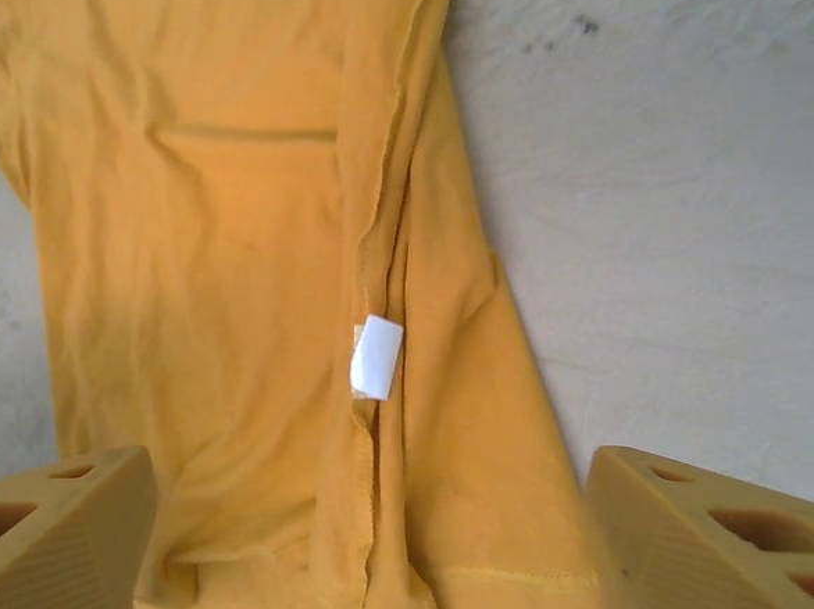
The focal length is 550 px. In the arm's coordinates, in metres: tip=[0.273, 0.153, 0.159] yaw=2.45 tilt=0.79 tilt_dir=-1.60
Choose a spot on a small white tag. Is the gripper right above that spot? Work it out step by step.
Small white tag: at (374, 361)
Where the gripper would land: (568, 402)
Offset right in the image: about -0.064 m
Offset up in the image: about 0.017 m
Image right, in the arm's axes = (cos(yaw), sin(yaw)) = (cos(2.45), sin(2.45)) = (-0.770, 0.638)
Image up, in the arm's axes = (-sin(yaw), cos(yaw)) = (-0.638, -0.770)
Move = offset right * image right + offset up * image up = -0.064 * (-0.770, 0.638) + 0.017 * (-0.638, -0.770) = (0.038, -0.054) m
New position = tip + move = (0.273, 0.153) + (0.038, -0.054) = (0.311, 0.099) m
Length of the move = sqrt(0.038^2 + (-0.054)^2) = 0.066 m
Lined up (within 0.02 m)? 0.066 >= 0.02, so no
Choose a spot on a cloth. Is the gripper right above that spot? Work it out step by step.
Cloth: at (222, 129)
Where the gripper would land: (568, 402)
Offset right in the image: about -0.199 m
Offset up in the image: about 0.156 m
Image right, in the arm's axes = (cos(yaw), sin(yaw)) = (cos(2.45), sin(2.45)) = (-0.770, 0.638)
Image up, in the arm's axes = (-sin(yaw), cos(yaw)) = (-0.638, -0.770)
Move = offset right * image right + offset up * image up = -0.199 * (-0.770, 0.638) + 0.156 * (-0.638, -0.770) = (0.054, -0.247) m
New position = tip + move = (0.273, 0.153) + (0.054, -0.247) = (0.327, -0.094) m
Length of the move = sqrt(0.054^2 + (-0.247)^2) = 0.253 m
Lined up (within 0.02 m)? 0.253 >= 0.02, so no
